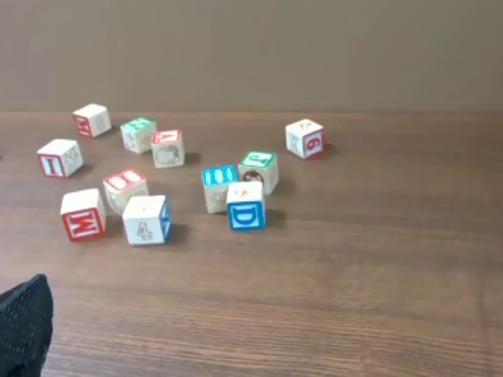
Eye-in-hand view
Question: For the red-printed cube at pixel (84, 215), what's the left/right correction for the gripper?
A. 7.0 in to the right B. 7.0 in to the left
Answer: B

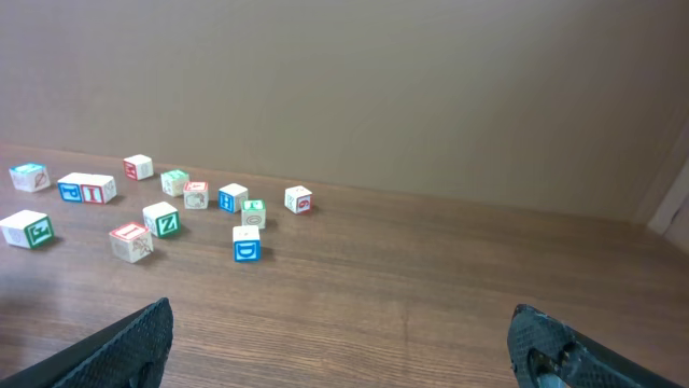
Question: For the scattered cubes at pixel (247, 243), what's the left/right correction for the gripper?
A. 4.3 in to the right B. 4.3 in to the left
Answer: B

